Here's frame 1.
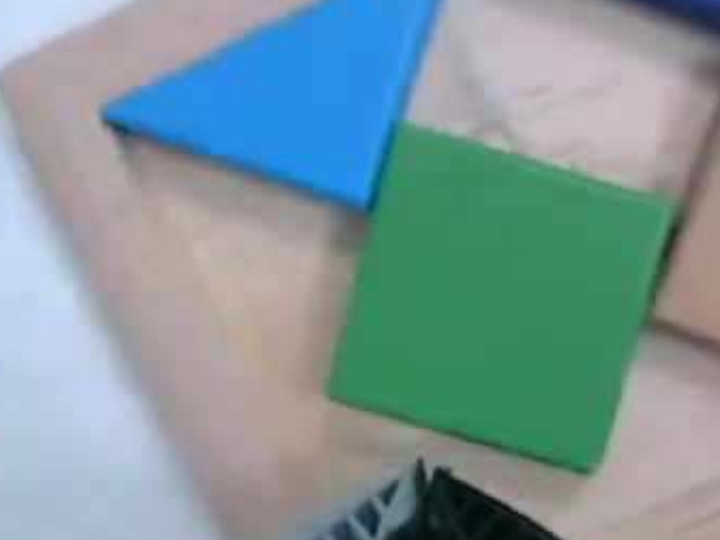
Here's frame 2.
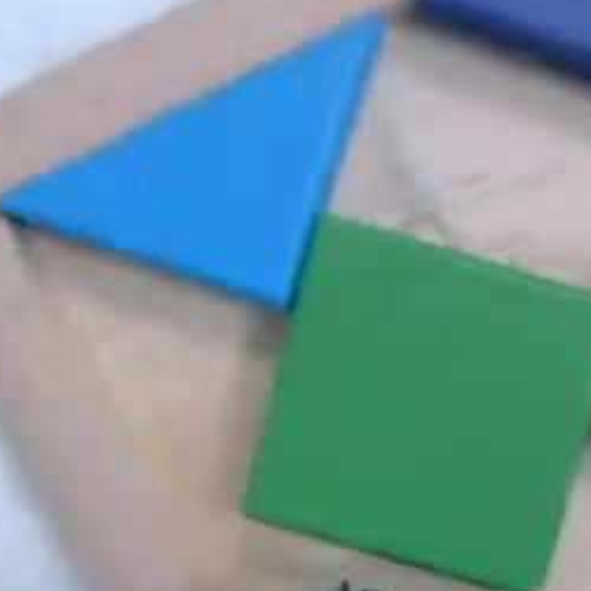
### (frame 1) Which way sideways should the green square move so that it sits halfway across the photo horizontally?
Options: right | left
left

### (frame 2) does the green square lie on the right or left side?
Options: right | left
right

